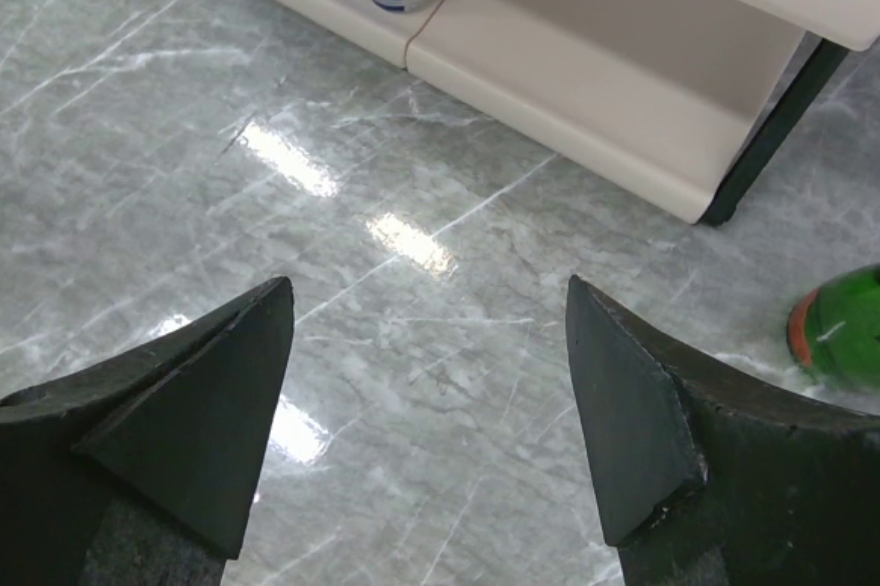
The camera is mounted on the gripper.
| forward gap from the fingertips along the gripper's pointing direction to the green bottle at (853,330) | 2.7 in |
